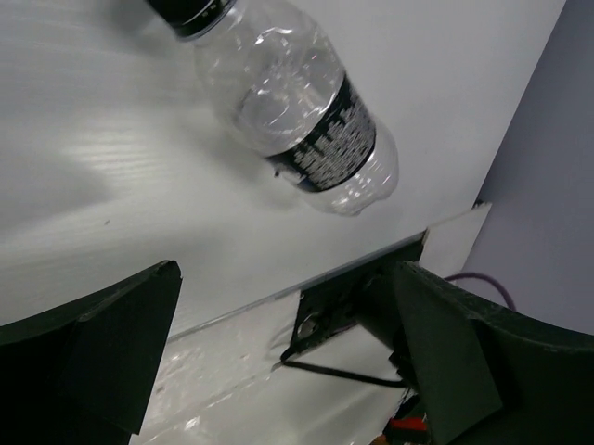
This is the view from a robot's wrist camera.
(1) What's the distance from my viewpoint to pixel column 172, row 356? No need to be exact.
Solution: Roughly 24 centimeters
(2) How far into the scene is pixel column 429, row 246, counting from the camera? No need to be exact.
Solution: Roughly 46 centimeters
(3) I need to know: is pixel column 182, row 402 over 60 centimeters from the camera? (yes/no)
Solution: No
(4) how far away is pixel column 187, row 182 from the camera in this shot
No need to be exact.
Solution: Roughly 19 centimeters
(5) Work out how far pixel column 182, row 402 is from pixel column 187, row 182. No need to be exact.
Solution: Roughly 19 centimeters
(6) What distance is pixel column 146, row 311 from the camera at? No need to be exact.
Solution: Roughly 12 centimeters
